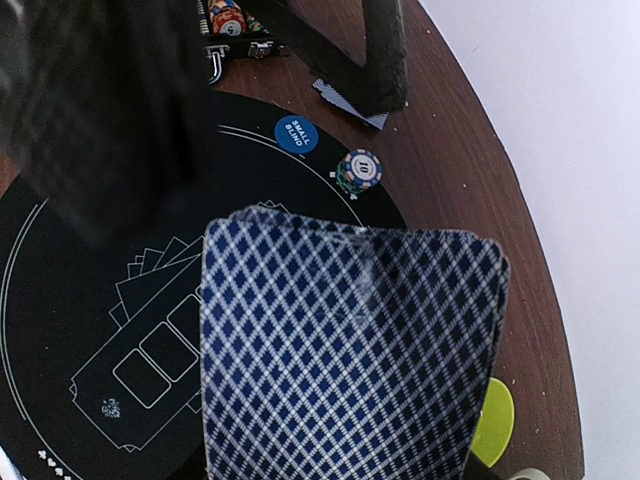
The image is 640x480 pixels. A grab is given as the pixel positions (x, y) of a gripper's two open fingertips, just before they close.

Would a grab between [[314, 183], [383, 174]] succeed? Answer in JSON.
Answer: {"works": true}

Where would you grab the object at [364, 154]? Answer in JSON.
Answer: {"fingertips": [[331, 159], [370, 200]]}

